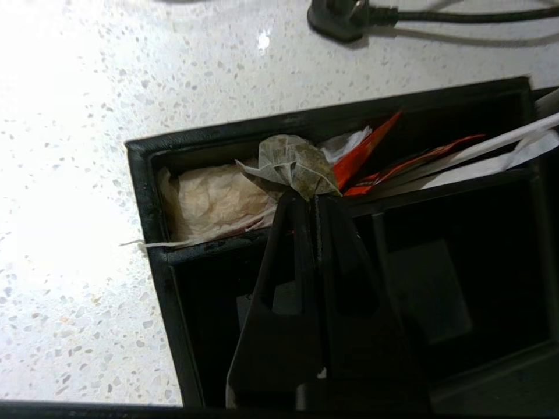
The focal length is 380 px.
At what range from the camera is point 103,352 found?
188mm

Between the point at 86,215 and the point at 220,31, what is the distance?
138mm

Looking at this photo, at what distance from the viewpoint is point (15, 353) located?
181 millimetres

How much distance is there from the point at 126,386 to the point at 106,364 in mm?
15

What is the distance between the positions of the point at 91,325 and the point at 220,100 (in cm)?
14.4

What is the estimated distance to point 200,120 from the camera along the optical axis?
0.225m

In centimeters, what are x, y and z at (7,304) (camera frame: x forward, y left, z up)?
(18.5, 13.5, -4.7)

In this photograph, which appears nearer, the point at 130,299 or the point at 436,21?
the point at 130,299

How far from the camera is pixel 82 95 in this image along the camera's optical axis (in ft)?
0.702

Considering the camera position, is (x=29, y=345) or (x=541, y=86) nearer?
(x=29, y=345)

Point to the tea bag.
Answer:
(292, 166)

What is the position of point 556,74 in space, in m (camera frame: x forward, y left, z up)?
(0.284, -0.211, 0.103)

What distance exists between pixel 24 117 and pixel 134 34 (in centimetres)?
7.8

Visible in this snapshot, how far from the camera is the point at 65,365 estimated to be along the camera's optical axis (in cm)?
18.4

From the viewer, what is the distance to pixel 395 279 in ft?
0.698

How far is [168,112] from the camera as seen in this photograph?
0.222m

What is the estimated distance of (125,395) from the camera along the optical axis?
186mm

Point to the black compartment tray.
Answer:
(155, 192)
